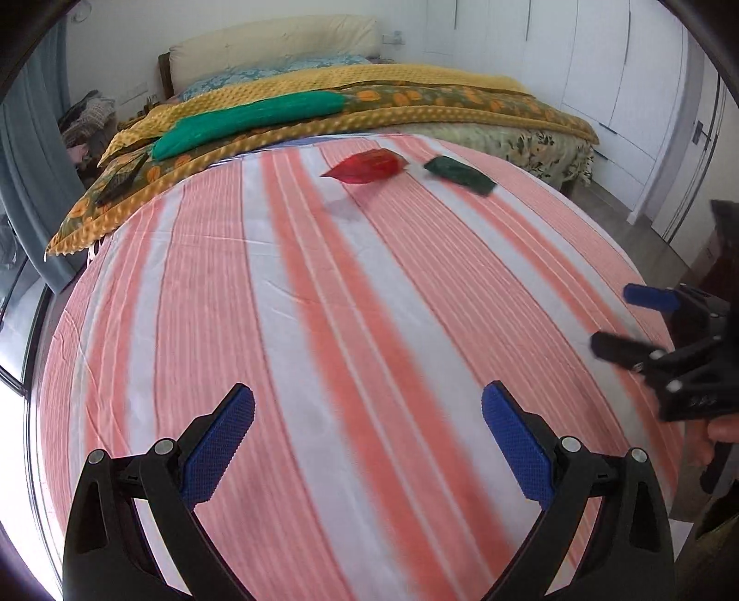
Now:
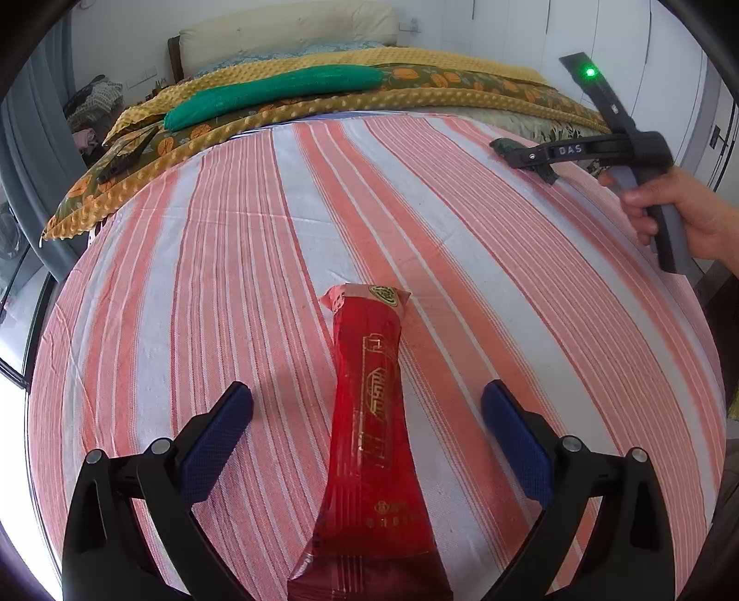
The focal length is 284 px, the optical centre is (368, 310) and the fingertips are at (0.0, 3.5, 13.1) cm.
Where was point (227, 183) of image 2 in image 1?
[201, 210]
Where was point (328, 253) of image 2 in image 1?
[273, 270]
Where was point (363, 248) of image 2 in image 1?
[294, 264]
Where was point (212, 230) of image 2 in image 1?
[188, 251]
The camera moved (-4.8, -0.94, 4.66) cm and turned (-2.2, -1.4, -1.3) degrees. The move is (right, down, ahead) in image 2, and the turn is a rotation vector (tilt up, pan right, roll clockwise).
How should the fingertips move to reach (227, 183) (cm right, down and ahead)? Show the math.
In image 1: (201, 210)
Lens distortion: too large to triangulate
Depth ~ 21.7 cm
Right of the camera ~ -12.9 cm
Down from the camera ~ -11.6 cm
From the fingertips = (right, down, depth) - fingertips = (-12.9, -11.6, 21.7) - (0.0, 3.5, 13.1) = (-12.9, -15.1, 8.6) cm
Between the fingers? no
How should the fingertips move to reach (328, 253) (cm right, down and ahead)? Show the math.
In image 1: (273, 270)
Lens distortion: too large to triangulate
Depth ~ 16.1 cm
Right of the camera = (x - centre x) * depth / focal length = (328 - 368) * 16.1 / 284 = -2.3 cm
Down from the camera = (y - centre y) * depth / focal length = (253 - 310) * 16.1 / 284 = -3.2 cm
From the fingertips = (right, down, depth) - fingertips = (-2.3, -3.2, 16.1) - (0.0, 3.5, 13.1) = (-2.3, -6.7, 3.0) cm
Between the fingers? no
